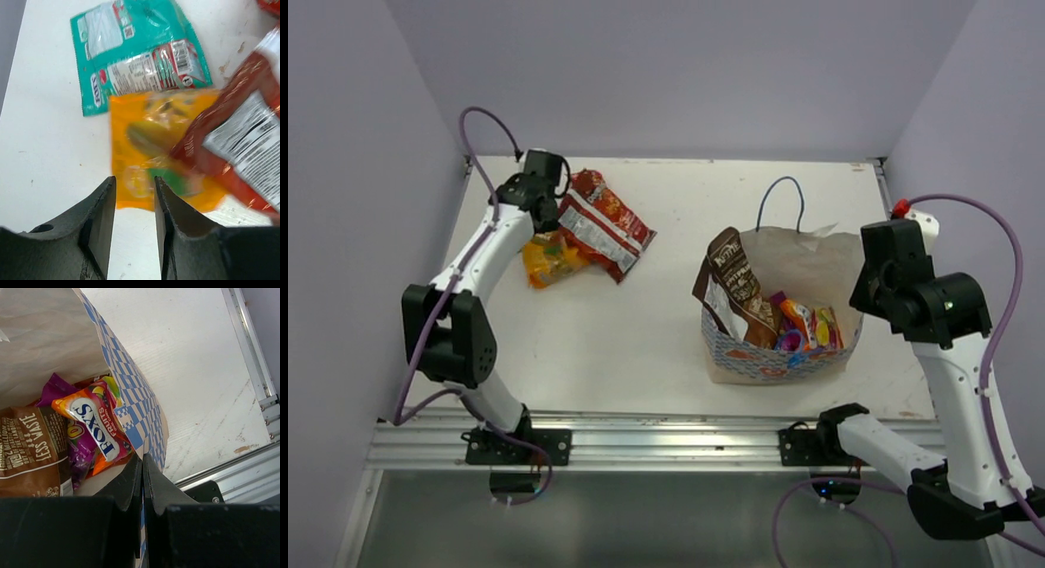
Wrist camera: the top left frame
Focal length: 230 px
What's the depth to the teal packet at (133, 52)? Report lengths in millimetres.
Somewhere near 266 millimetres.
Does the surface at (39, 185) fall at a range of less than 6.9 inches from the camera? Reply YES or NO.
NO.
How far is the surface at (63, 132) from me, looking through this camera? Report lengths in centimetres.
Around 33.3 centimetres.
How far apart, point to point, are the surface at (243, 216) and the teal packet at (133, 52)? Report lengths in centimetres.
Around 24.1 centimetres, point to point.
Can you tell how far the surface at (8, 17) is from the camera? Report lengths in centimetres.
35.0 centimetres.
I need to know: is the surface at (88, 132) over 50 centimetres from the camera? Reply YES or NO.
NO.
